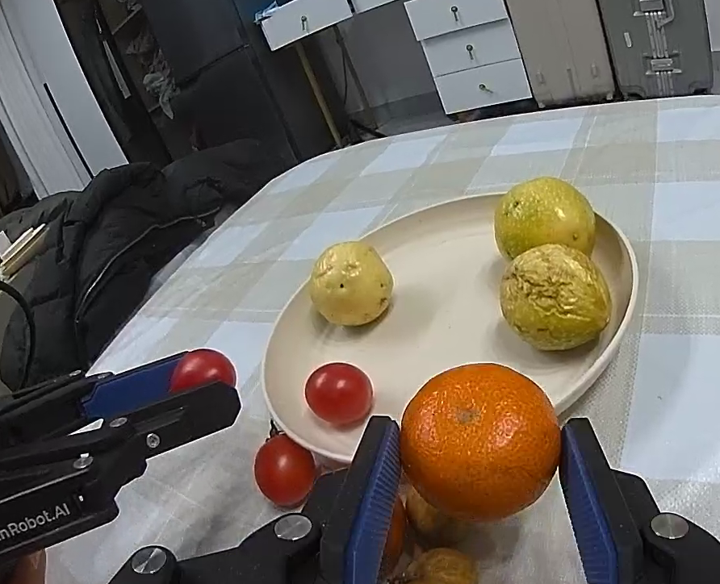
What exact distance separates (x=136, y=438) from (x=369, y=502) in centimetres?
9.9

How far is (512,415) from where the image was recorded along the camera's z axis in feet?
0.36

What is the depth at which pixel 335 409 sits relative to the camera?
0.27m

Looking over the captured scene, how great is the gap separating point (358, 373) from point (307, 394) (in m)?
0.03

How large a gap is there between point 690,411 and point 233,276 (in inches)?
19.10

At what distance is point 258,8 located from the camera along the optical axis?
251.4 centimetres

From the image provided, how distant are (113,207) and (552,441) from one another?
1.06m

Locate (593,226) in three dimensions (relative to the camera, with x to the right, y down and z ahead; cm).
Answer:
(14.1, -4.2, 27.6)

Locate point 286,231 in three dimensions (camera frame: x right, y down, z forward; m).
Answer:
(-0.092, -0.073, 0.601)

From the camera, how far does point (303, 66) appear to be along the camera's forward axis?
9.144 ft

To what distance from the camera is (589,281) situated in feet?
0.74

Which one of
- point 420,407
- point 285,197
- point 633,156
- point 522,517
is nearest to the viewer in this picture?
point 420,407

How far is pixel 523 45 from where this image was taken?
1.74 metres

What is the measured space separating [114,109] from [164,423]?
3.94m

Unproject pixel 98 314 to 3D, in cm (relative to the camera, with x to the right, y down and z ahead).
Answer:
(-51.7, 3.7, 87.0)

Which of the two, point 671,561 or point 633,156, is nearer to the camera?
point 671,561

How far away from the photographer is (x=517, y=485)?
10.3 centimetres

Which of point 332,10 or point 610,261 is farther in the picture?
point 332,10

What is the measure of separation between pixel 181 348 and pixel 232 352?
3.27 inches

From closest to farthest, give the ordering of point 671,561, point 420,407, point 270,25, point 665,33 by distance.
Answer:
point 671,561 < point 420,407 < point 665,33 < point 270,25

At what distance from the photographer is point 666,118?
440 millimetres

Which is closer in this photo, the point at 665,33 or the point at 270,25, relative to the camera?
the point at 665,33

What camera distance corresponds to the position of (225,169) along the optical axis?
3.930 feet
